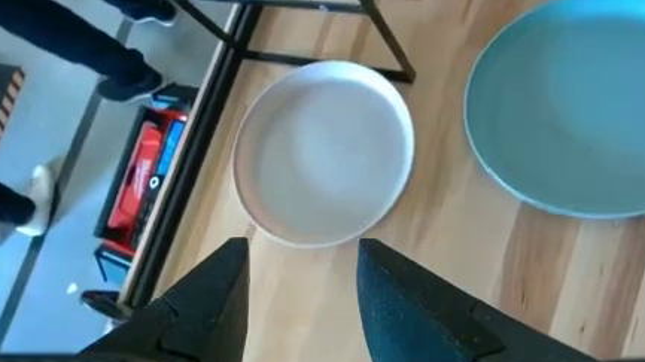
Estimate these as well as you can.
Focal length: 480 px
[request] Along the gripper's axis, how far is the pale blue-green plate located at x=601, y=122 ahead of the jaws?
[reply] 272 mm
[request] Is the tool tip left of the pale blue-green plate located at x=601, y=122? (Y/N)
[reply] Y
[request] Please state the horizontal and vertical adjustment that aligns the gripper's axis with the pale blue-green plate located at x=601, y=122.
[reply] right by 252 mm and down by 33 mm
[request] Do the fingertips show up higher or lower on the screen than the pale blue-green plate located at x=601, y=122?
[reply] lower
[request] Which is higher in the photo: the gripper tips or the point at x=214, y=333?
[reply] the gripper tips
